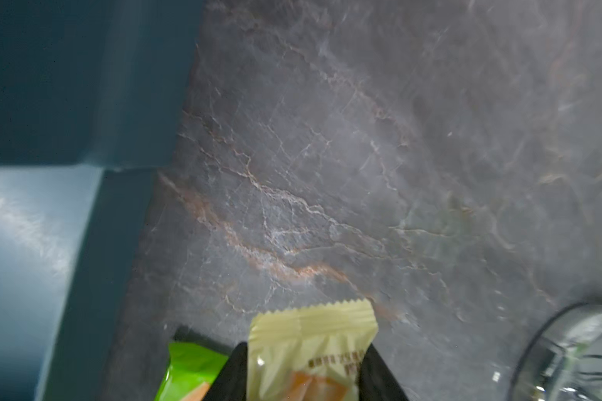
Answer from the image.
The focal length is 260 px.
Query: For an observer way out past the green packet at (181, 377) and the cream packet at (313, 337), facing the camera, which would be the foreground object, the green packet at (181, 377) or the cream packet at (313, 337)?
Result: the green packet
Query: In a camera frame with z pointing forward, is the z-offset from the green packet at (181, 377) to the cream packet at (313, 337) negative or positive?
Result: negative
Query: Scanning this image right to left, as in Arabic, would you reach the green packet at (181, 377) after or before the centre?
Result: after
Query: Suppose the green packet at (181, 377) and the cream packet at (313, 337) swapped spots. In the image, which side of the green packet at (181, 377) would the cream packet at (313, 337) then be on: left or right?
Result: left
